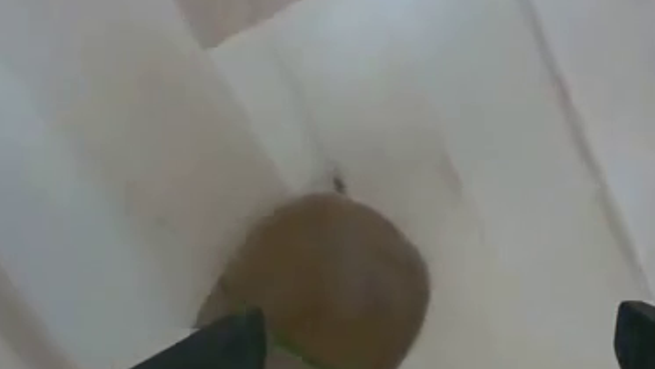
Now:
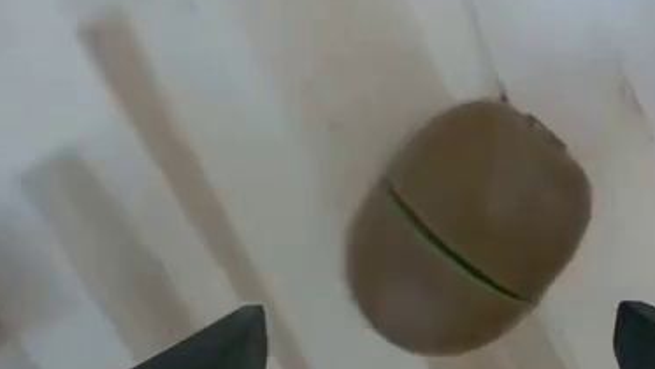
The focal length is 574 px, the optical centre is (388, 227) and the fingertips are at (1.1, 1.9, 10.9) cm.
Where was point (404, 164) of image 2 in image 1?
[246, 263]
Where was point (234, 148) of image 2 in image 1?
[43, 253]
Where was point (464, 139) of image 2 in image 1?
[305, 239]
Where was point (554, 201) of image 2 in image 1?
[397, 291]
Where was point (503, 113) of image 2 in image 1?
[339, 206]
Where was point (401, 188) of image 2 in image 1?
[245, 294]
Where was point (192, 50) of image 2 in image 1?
out of view
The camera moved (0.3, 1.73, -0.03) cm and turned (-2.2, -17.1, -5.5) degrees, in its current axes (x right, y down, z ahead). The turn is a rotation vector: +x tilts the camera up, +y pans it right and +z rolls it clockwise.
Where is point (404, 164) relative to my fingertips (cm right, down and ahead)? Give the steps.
Same point in image 1: (246, 263)
Lens distortion: small
Without the rotation = (246, 263) rotated by (2.2, 17.1, 5.5) degrees = (418, 235)
Shift in y = 235 − 164 = 71 px
Pixels from centre = 235 − 227 = 8 px
Depth = (focal length × move down − pixels from centre × move ahead) ÷ shift = (574 × 1.73 − 8 × (-0.03)) ÷ 71 = (993.02 − (-0.24)) ÷ 71 = 993.26 ÷ 71 = 14.0 cm
Right of the camera = (x − centre x) × depth ÷ focal length = (404 − 388) × 14.0 ÷ 574 = 0.4 cm
Down from the camera = (y − centre y) × depth ÷ focal length = (164 − 227) × 14.0 ÷ 574 = -1.5 cm
Offset = (right, down, depth) − fingertips = (0.4, -1.5, 14.0) − (1.1, 1.9, 10.9) = (-0.7, -3.4, 3.1) cm
Between the fingers? no
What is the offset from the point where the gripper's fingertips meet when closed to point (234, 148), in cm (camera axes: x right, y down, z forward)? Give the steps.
Same point in image 1: (43, 253)
Lens distortion: small
Without the rotation = (43, 253) rotated by (2.2, 17.1, 5.5) degrees = (246, 207)
Shift in y = 207 − 148 = 59 px
Pixels from centre = 207 − 227 = -20 px
Depth = (focal length × move down − pixels from centre × move ahead) ÷ shift = (574 × 1.73 − (-20) × (-0.03)) ÷ 59 = (993.02 − 0.6) ÷ 59 = 992.42 ÷ 59 = 16.8 cm
Right of the camera = (x − centre x) × depth ÷ focal length = (234 − 388) × 16.8 ÷ 574 = -4.5 cm
Down from the camera = (y − centre y) × depth ÷ focal length = (148 − 227) × 16.8 ÷ 574 = -2.3 cm
Offset = (right, down, depth) − fingertips = (-4.5, -2.3, 16.8) − (1.1, 1.9, 10.9) = (-5.6, -4.2, 5.9) cm
Between the fingers? no
